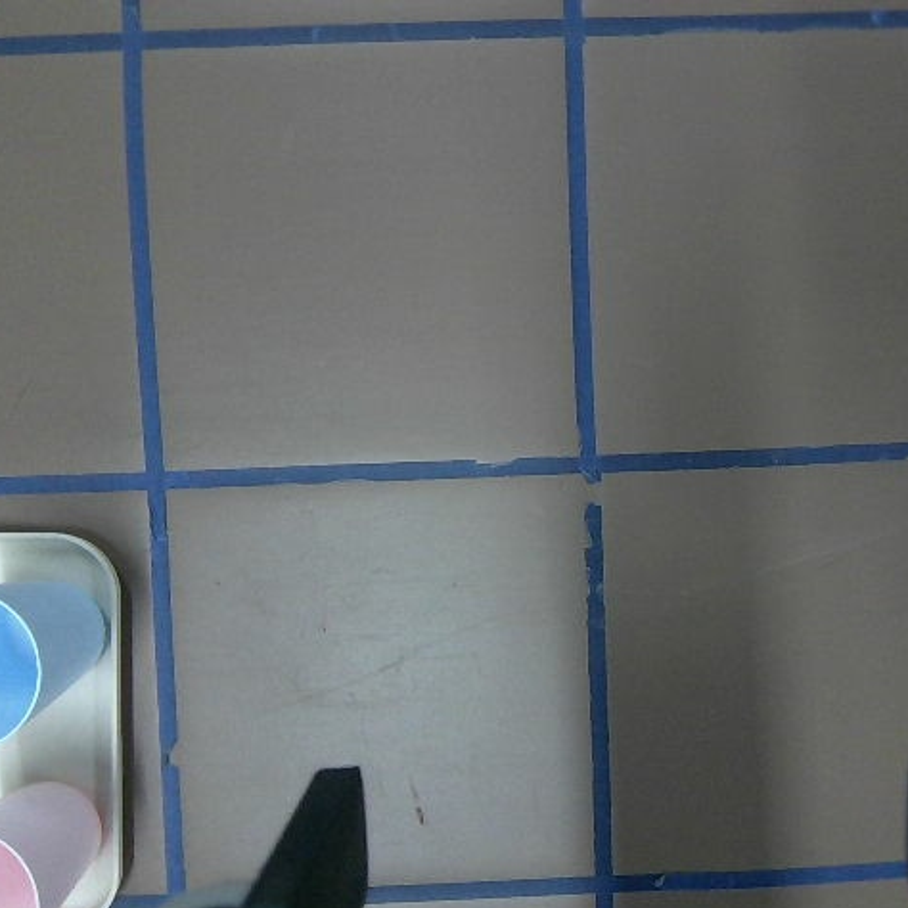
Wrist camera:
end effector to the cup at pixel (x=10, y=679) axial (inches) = 12.1
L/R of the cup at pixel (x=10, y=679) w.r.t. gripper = left
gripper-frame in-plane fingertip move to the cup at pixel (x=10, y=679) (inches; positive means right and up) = [-12.2, -3.6]
